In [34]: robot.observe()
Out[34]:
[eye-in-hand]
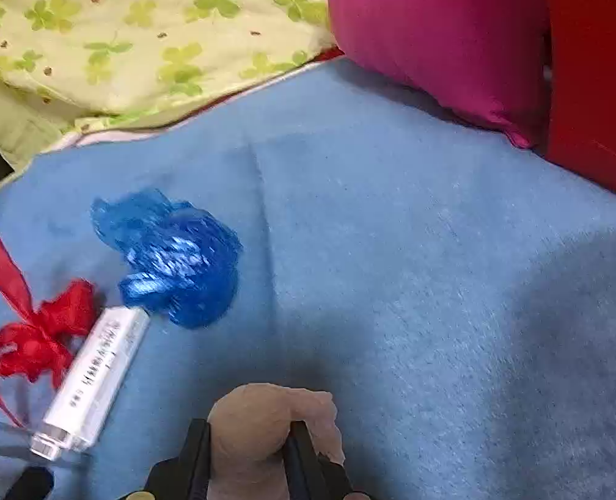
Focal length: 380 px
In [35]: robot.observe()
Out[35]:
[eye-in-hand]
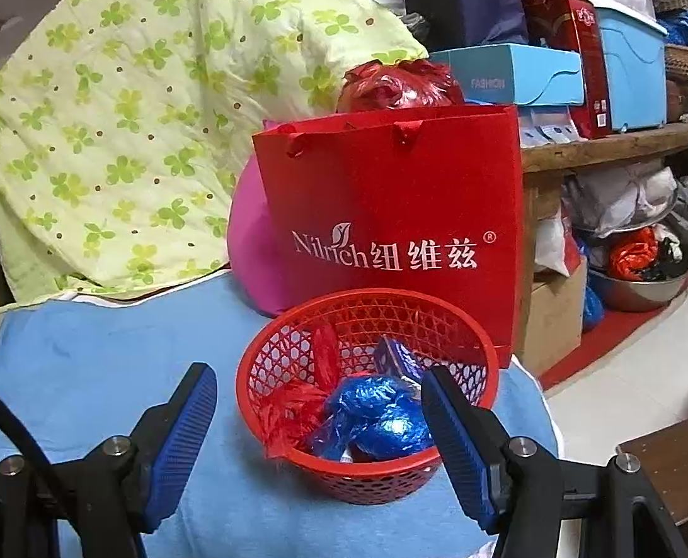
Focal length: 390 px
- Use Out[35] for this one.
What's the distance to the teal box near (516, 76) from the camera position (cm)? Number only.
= 55.0
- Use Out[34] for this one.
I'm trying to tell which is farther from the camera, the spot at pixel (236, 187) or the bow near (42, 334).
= spot at pixel (236, 187)
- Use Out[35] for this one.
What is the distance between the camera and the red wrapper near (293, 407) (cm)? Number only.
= 31.9
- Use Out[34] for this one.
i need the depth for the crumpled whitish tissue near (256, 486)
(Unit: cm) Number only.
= 10.4
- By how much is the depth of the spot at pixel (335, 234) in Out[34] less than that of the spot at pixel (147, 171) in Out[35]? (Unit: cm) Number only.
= 83.3
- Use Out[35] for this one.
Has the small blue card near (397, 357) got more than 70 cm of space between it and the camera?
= no
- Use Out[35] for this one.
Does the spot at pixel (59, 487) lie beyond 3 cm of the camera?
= yes
